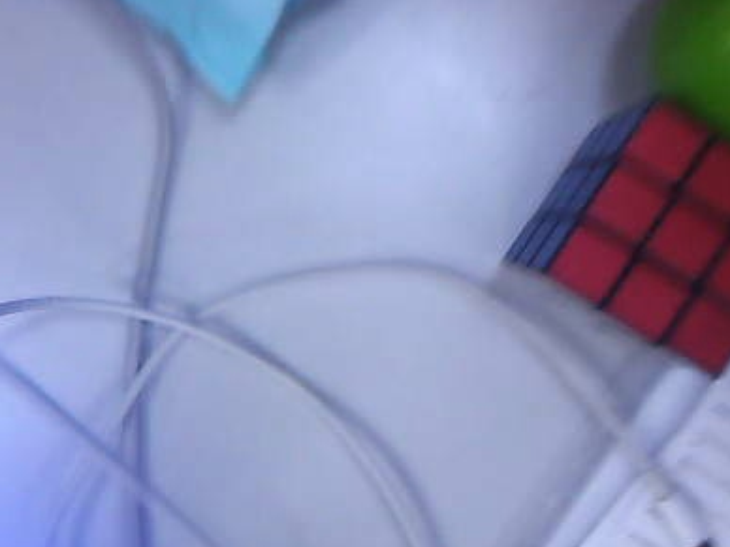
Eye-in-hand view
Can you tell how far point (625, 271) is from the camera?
23.6cm
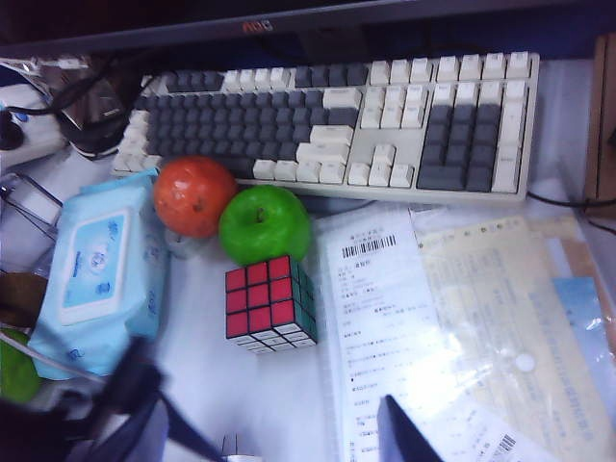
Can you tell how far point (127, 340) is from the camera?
38.4cm
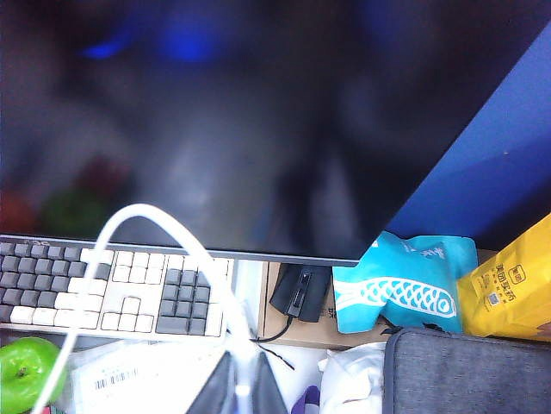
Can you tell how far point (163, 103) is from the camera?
21.9cm
